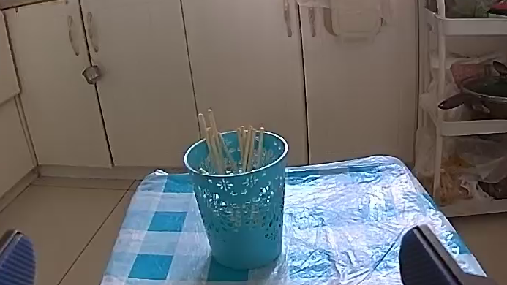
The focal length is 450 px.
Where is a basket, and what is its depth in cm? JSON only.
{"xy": [240, 207], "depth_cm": 53.3}
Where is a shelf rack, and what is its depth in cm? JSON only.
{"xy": [439, 29], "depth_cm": 102.8}
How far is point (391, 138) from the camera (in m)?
1.40
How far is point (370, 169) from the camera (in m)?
0.77
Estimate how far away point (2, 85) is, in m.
1.54
